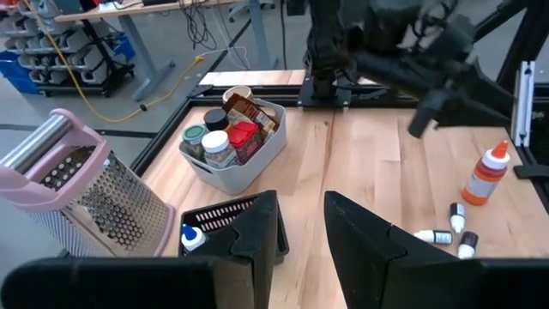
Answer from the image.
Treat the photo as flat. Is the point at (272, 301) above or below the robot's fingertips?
Below

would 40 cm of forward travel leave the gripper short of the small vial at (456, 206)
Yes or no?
No

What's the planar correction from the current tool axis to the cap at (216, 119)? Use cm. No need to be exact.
12 cm to the left and 5 cm down

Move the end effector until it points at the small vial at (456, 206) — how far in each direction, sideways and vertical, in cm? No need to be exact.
26 cm to the right and 16 cm down

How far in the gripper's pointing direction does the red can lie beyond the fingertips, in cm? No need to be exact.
39 cm

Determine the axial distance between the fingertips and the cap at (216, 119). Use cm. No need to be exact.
41 cm

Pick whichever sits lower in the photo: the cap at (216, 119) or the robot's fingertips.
The robot's fingertips

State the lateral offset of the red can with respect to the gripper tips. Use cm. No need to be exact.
7 cm to the left

